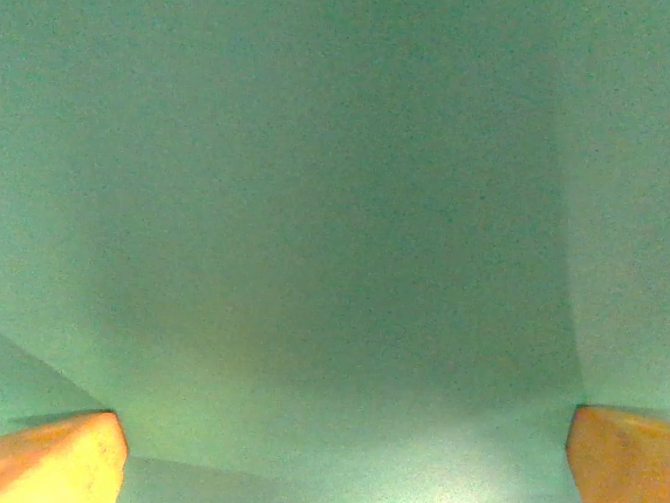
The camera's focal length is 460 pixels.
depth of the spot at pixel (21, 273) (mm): 76
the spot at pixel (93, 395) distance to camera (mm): 89
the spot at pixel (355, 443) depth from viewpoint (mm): 93
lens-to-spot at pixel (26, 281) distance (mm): 77
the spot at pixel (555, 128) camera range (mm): 64
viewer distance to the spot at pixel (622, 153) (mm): 65
